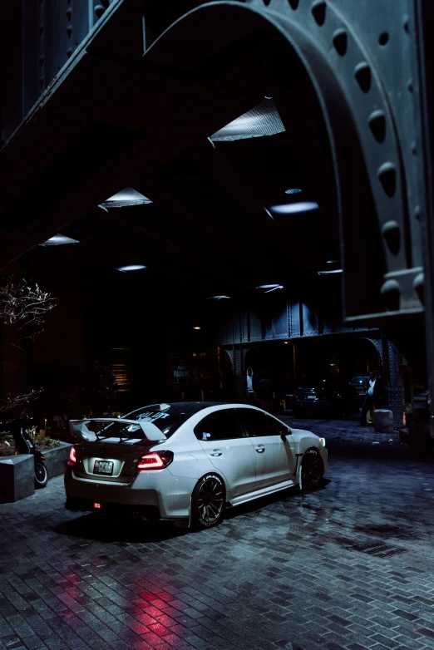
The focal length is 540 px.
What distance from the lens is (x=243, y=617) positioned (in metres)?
4.75

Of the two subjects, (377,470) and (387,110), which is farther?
(377,470)

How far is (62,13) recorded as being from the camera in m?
4.99

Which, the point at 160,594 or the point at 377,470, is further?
the point at 377,470

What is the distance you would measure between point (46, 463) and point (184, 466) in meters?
5.52

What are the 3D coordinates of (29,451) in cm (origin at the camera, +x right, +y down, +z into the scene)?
(-368, 249, 1066)

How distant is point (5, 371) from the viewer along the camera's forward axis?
20.7 meters

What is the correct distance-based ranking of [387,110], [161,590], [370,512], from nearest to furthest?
[387,110] → [161,590] → [370,512]

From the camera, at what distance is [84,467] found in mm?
7633

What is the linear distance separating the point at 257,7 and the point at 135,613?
4.82m

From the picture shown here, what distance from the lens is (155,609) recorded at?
16.3 ft

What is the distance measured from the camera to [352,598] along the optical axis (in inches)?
202

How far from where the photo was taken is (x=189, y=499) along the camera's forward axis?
285 inches

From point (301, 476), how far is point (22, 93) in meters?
7.49

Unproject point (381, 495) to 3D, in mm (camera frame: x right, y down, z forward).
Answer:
(2894, 3011, 9562)

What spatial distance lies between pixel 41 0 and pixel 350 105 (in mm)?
5039

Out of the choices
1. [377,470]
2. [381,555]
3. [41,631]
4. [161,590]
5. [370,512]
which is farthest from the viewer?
[377,470]

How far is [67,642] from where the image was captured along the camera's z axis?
4.38 m

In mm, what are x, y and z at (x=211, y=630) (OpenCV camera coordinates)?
(-45, 2556, 4539)

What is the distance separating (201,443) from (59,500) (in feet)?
11.5

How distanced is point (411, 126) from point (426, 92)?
122 millimetres

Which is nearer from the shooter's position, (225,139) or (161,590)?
(161,590)

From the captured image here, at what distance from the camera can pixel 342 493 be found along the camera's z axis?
974 cm
